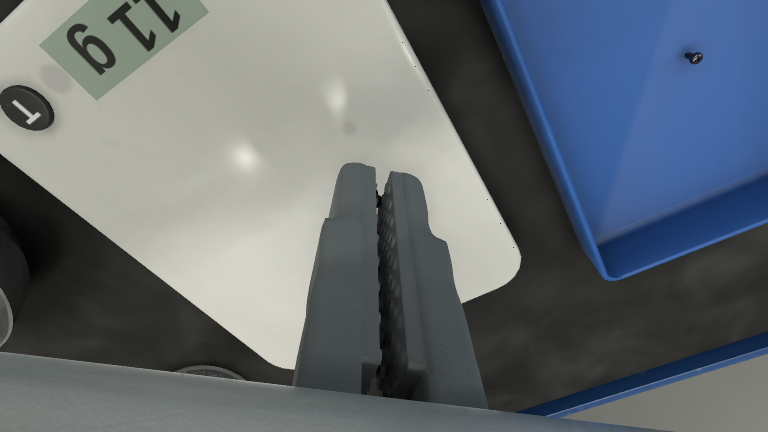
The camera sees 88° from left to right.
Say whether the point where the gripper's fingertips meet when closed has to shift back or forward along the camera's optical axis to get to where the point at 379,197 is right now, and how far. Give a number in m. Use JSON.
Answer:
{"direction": "back", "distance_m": 0.020}

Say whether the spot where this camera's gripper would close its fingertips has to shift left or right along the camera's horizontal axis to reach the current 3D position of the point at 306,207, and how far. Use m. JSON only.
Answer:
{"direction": "left", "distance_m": 0.033}

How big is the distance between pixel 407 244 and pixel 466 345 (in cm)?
2.9

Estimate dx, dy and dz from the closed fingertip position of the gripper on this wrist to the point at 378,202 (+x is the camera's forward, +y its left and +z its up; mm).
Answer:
(-19, -2, -12)

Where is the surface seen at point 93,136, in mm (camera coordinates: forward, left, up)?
(165, 120, 33)

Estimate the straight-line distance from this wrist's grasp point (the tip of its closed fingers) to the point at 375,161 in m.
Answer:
0.03

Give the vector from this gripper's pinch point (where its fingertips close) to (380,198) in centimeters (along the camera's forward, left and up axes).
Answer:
(-2.0, -0.2, -1.1)

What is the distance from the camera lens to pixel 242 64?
151 millimetres

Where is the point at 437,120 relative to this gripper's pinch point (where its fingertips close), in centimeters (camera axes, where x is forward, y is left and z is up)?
(2.0, -2.6, 2.3)

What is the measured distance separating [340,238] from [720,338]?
323mm

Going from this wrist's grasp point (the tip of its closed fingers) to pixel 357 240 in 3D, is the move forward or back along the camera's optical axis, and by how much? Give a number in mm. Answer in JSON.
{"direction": "back", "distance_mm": 55}

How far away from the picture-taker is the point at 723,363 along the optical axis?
281 mm

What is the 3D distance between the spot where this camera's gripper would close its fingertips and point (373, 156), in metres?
0.03

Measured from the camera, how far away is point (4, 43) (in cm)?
14.4

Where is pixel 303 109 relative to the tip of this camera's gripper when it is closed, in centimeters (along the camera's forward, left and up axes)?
(1.6, 2.9, 2.6)

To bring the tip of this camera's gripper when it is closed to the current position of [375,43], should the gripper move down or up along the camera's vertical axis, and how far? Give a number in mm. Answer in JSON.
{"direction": "up", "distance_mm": 47}

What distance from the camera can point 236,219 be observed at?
191 millimetres

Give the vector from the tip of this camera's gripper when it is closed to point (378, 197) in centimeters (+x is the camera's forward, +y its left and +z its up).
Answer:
(-2.0, -0.2, -1.1)

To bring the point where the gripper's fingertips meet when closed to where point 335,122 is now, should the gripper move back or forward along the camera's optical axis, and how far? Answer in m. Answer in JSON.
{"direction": "forward", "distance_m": 0.019}
